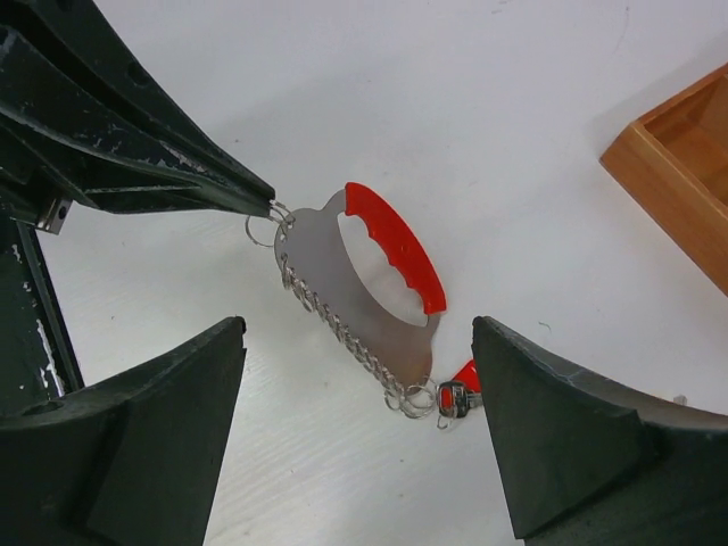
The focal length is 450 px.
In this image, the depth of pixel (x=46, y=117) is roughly 5.3 in.
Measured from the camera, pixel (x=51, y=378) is 12.2 in away.
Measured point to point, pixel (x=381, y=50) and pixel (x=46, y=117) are 12.8 in apart.
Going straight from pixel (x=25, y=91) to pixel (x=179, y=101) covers 11.1 in.
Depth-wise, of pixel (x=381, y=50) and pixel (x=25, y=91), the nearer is pixel (x=25, y=91).
